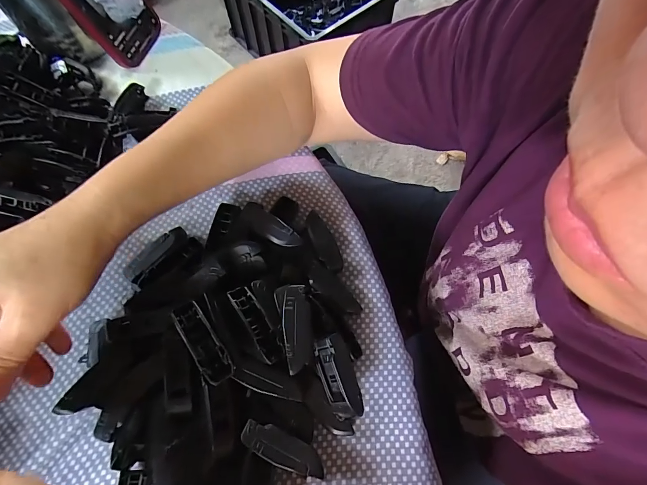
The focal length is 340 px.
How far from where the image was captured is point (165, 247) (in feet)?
0.895

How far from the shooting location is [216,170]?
0.256 metres

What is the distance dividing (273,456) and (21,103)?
0.364m

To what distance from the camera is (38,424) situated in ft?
0.795

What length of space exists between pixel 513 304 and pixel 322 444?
6.74 inches

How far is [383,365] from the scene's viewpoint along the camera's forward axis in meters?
0.257

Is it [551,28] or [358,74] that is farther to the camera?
[358,74]

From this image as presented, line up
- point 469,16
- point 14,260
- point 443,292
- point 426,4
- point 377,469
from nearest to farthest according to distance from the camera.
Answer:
point 14,260, point 469,16, point 377,469, point 443,292, point 426,4

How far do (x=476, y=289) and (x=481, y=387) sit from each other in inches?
3.00

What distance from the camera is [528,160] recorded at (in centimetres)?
22.3

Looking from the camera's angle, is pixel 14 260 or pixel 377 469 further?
pixel 377 469

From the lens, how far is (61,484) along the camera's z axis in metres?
0.227

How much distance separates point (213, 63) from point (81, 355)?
1.002 ft

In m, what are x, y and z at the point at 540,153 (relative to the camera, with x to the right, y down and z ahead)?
(0.136, -0.056, 0.214)

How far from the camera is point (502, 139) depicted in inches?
9.11

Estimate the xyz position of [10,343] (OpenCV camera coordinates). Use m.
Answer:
(-0.153, 0.050, 0.167)

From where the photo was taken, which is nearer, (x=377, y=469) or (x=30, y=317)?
(x=30, y=317)

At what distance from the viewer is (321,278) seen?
265 mm

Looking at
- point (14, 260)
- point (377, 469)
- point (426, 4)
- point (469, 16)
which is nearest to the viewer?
point (14, 260)

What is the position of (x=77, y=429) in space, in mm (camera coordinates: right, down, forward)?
(-172, 131, 239)

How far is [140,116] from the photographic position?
32.4 cm

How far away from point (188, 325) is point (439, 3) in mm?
2164
